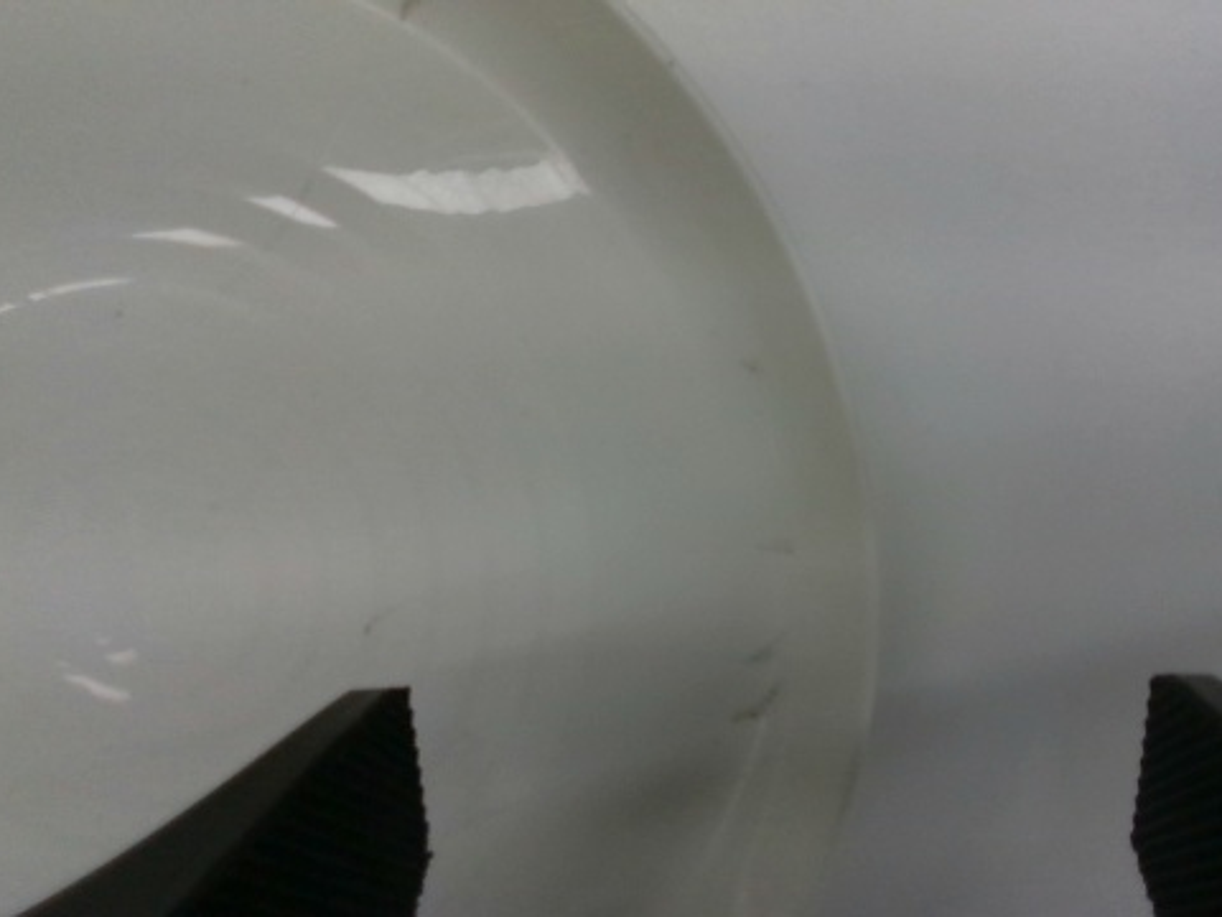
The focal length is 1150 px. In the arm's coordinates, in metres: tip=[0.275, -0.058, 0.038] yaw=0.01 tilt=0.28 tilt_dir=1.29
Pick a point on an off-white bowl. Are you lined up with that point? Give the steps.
Off-white bowl: at (311, 459)
Going straight down, the gripper lands at: (769, 697)
Error right in the image ≈ -0.058 m
Error up in the image ≈ 0.032 m
Image right, in the arm's axes = (cos(yaw), sin(yaw)) = (cos(0.01), sin(0.01)) = (1.000, 0.010)
Image up, in the arm's axes = (-sin(yaw), cos(yaw)) = (-0.010, 1.000)
Move = error right × image right + error up × image up = -0.058 × (1.000, 0.010) + 0.032 × (-0.010, 1.000) = (-0.058, 0.031) m
Target = tip + move = (0.275, -0.058) + (-0.058, 0.031) = (0.217, -0.027) m
Distance to move = √((-0.058)² + 0.031²) = 0.066 m
Lined up (within 0.02 m)? 0.066 ≥ 0.02, so no
